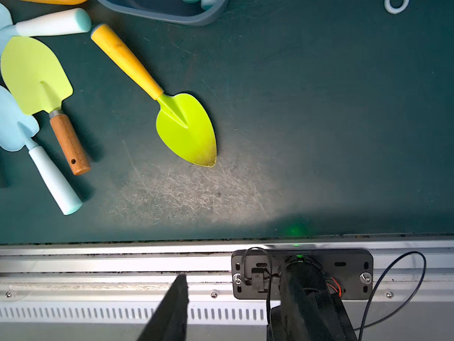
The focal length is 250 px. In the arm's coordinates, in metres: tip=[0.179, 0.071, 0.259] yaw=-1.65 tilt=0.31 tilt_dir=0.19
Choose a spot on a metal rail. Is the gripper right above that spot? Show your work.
Metal rail: pixel (182, 249)
Going straight down, the gripper lands at: (249, 159)
Error right in the picture ≈ -0.100 m
Error up in the picture ≈ -0.135 m
Picture right, in the arm's axes = (cos(yaw), sin(yaw)) = (cos(-1.65), sin(-1.65)) = (-0.079, -0.997)
Picture up, in the arm's axes = (-sin(yaw), cos(yaw)) = (0.997, -0.079)
Move = error right * picture right + error up * picture up = -0.100 * (-0.079, -0.997) + (-0.135) * (0.997, -0.079) = (-0.127, 0.110) m
New position = tip + move = (0.179, 0.071) + (-0.127, 0.110) = (0.052, 0.181) m
Distance to move = sqrt((-0.127)^2 + 0.110^2) = 0.168 m
Lined up (within 0.02 m)? 0.168 >= 0.02, so no
